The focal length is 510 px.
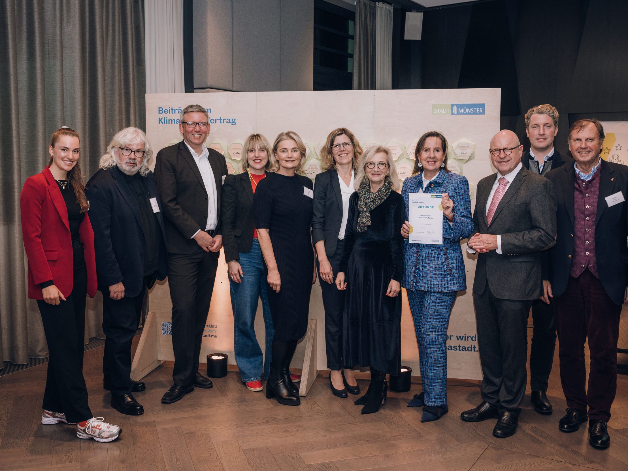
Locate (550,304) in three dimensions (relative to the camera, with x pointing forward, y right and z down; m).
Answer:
(3.11, 1.47, 0.43)

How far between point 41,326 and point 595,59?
677cm

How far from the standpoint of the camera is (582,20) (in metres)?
6.33

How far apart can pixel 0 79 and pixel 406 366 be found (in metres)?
3.64

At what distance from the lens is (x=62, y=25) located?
165 inches

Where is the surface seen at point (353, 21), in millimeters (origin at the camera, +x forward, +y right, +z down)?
(7663, 596, -3232)

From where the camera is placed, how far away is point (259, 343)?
12.4ft

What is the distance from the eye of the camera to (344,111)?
3.56 m

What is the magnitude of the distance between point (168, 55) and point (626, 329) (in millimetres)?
4938

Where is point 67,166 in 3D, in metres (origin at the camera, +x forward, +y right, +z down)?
(2.71, -1.30, -0.36)

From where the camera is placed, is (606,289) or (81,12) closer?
(606,289)

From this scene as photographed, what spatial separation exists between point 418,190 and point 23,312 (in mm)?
3186

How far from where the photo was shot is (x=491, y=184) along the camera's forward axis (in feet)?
9.49

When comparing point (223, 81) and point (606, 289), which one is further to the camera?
point (223, 81)

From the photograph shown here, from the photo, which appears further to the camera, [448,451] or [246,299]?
[246,299]

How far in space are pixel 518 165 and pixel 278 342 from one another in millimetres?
1795

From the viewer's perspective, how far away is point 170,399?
326 cm

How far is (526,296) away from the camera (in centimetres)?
271

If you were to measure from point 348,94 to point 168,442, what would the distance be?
2.47 m

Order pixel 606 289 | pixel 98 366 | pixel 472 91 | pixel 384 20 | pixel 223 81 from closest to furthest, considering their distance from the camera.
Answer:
1. pixel 606 289
2. pixel 472 91
3. pixel 98 366
4. pixel 223 81
5. pixel 384 20

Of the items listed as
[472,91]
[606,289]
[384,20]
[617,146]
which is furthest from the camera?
[384,20]

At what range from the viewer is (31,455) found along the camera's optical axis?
2.64 metres

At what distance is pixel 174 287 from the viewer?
332 cm
